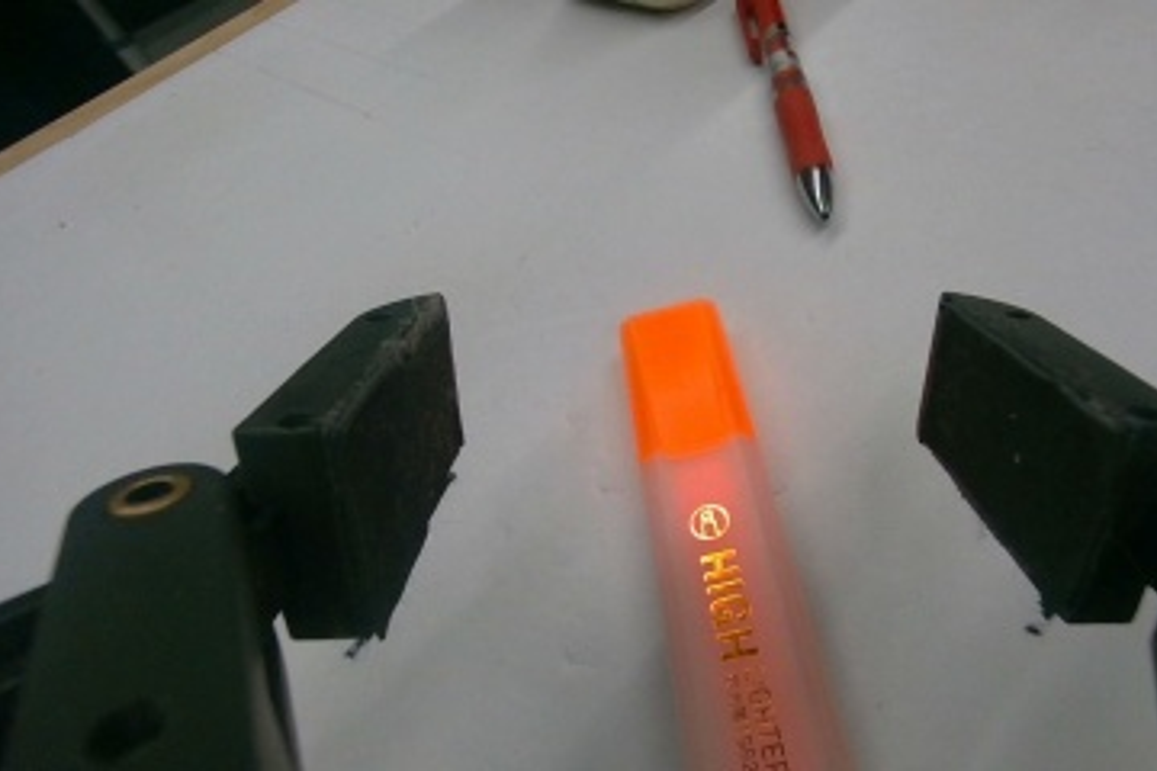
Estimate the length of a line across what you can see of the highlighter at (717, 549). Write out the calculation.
Actual size: about 2.3 cm
Endpoints: (657, 568), (783, 530)
Size in pixels = sqrt((783 - 657)^2 + (568 - 530)^2) = 132 px
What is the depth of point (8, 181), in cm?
31.1
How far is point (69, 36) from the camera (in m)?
1.229
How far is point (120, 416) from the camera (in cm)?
19.7
